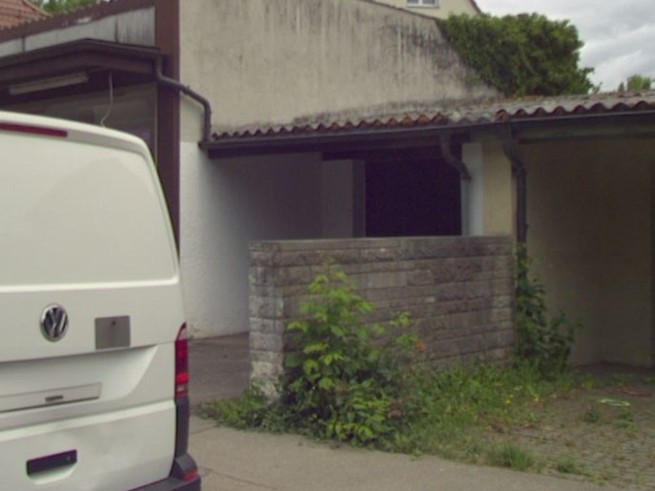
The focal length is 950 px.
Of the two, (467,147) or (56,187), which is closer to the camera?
(56,187)

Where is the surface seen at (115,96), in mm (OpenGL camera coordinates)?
(-2482, 1688, -10839)

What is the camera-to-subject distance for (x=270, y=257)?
10.3ft

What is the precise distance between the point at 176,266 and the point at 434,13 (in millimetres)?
34214

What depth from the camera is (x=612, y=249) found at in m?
10.5

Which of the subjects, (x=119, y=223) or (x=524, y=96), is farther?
(x=524, y=96)

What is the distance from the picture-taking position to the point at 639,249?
1029 cm

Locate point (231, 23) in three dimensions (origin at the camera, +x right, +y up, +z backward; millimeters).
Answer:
(-1185, 2626, -11414)

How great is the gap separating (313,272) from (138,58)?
871cm

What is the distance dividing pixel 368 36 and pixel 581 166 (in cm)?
458

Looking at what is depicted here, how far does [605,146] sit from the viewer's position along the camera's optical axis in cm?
842

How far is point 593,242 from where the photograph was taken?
10612mm

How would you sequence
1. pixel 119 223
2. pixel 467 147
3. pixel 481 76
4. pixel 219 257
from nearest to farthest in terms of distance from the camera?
pixel 119 223 < pixel 219 257 < pixel 467 147 < pixel 481 76

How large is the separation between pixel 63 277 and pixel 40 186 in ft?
0.79

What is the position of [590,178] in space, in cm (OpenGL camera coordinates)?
(271, 69, -1034)

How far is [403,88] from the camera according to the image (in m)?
14.4

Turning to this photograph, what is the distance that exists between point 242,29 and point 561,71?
8168mm

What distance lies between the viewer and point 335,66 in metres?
13.1

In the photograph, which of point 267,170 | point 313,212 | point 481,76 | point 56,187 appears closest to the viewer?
point 56,187

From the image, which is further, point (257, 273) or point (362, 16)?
point (362, 16)

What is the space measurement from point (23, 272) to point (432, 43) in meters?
13.4

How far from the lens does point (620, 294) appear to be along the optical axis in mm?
10440

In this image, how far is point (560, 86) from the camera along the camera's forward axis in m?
17.5
